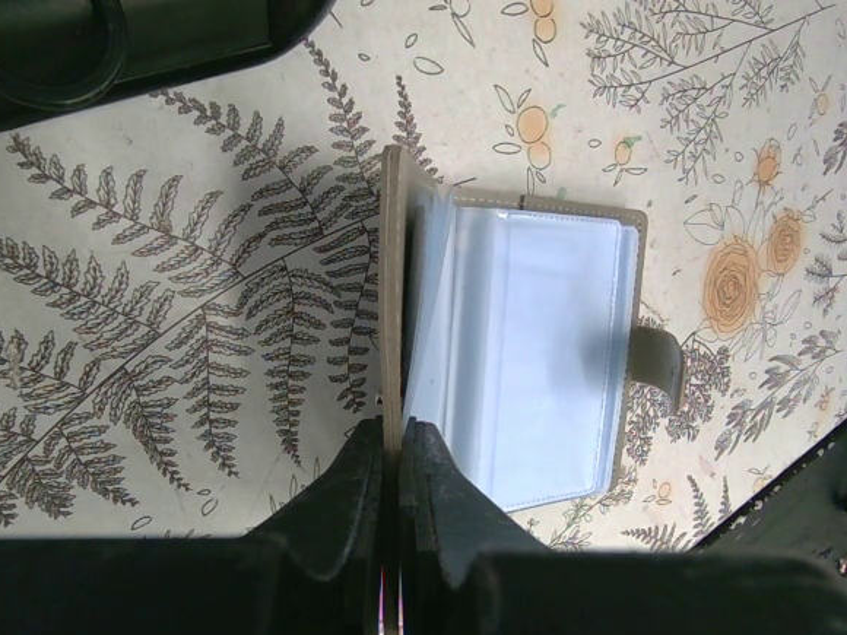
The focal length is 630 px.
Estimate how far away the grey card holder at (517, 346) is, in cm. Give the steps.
True size ≈ 10.3 cm
Opposite edges: (531, 197), (531, 505)
Size in pixels = 505 - 197 = 308 px
Depth = focal length · true size / size in pixels = 630 · 10.3 / 308 = 21.1 cm
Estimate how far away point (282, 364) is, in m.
0.17
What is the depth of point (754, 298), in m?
0.28
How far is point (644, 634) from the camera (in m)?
0.03
